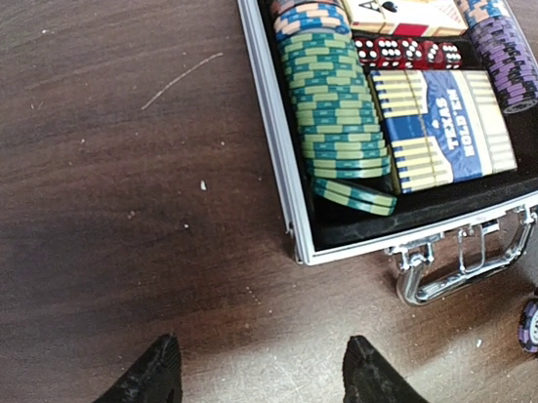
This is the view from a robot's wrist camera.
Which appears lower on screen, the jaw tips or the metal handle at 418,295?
The jaw tips
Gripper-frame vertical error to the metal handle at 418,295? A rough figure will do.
Down by 3 centimeters
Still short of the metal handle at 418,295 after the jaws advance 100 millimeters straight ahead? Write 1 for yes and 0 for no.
0
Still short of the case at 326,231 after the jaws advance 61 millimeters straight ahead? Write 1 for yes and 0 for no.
0
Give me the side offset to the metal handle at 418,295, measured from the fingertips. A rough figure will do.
Right by 8 centimeters
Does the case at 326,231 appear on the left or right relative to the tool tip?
Right
